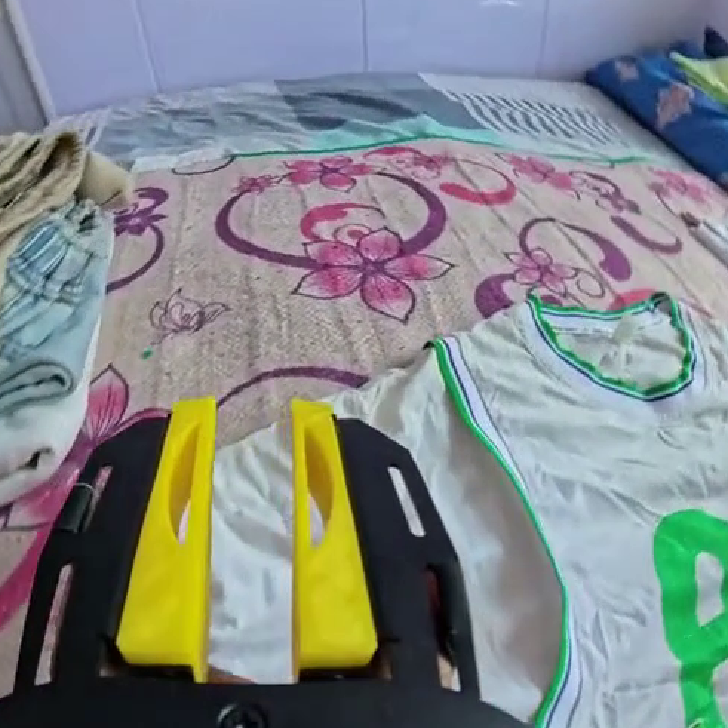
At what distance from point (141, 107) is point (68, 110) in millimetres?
434

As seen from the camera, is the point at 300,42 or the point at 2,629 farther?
the point at 300,42

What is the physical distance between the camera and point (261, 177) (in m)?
0.705

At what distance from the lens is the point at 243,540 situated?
28.1cm

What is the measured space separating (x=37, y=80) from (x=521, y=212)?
169.7 cm

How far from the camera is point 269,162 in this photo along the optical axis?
29.73 inches

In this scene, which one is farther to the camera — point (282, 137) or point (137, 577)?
point (282, 137)

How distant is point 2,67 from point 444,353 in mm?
1864

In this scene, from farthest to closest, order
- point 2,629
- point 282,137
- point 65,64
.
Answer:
point 65,64
point 282,137
point 2,629

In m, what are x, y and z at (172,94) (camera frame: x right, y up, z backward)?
(-0.602, 0.968, -1.192)

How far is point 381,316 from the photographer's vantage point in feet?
1.534

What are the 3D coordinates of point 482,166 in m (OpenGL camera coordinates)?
(0.241, 0.374, -0.762)

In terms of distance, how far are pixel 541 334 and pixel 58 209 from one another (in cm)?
50.5

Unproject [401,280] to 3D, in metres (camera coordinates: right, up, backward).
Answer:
(0.047, 0.100, -0.509)

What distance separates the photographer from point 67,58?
1040 millimetres

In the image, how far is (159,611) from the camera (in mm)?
57

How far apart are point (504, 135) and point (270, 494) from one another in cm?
103.8

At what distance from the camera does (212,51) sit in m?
1.186

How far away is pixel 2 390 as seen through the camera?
273mm

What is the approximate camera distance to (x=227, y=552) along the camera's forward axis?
0.886 feet

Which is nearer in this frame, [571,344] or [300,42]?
[571,344]

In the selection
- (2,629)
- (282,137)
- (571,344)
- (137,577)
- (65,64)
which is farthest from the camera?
(65,64)

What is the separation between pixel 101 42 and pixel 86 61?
0.316 ft
